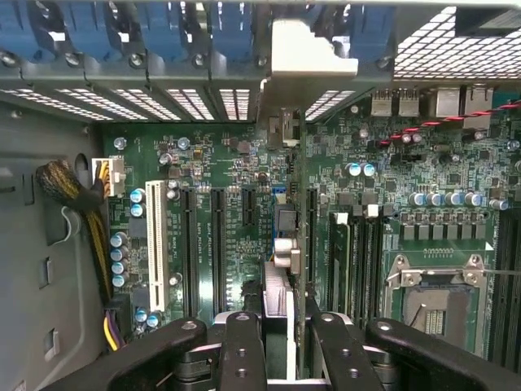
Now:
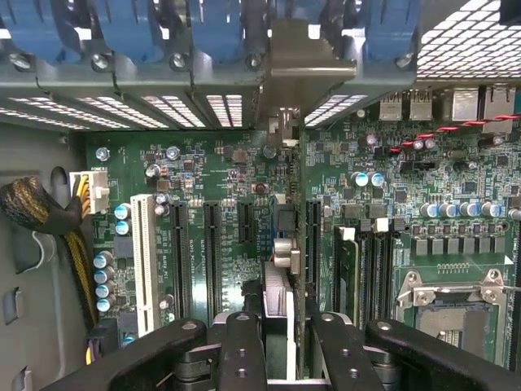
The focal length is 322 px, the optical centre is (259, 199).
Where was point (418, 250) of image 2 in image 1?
[405, 235]
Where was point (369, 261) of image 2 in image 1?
[360, 244]
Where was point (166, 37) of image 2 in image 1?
[190, 40]
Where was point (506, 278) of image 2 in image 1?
[487, 262]
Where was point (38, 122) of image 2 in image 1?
[68, 112]
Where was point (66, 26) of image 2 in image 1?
[112, 31]
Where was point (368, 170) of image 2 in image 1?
[361, 162]
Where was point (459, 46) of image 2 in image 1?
[436, 50]
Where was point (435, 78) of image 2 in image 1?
[421, 78]
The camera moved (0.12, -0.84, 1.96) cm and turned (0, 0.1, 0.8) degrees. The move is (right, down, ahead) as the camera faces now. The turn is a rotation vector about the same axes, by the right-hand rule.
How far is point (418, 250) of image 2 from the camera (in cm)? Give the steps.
Match in image 1: (405, 235)
Lens distortion: small
With the camera's turn undone = (405, 235) rotated by (0, -0.1, -0.8) degrees = (405, 233)
Disparity in y = 233 − 250 = -17 px
Pixels from centre = 233 − 199 = 34 px
Depth = (focal length × move down − pixels from centre × move ahead) ÷ disparity = (322 × (-0.84) − 34 × 1.96) ÷ (-17) = (-270.48 − 66.64) ÷ (-17) = -337.12 ÷ (-17) = 19.8 cm
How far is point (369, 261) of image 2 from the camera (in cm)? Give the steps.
Match in image 1: (360, 244)
Lens distortion: small
With the camera's turn undone = (360, 244) rotated by (0, -0.1, -0.8) degrees = (360, 243)
Disparity in y = 243 − 261 = -18 px
Pixels from centre = 243 − 199 = 44 px
Depth = (focal length × move down − pixels from centre × move ahead) ÷ disparity = (322 × (-0.84) − 44 × 1.96) ÷ (-18) = (-270.48 − 86.24) ÷ (-18) = -356.72 ÷ (-18) = 19.8 cm
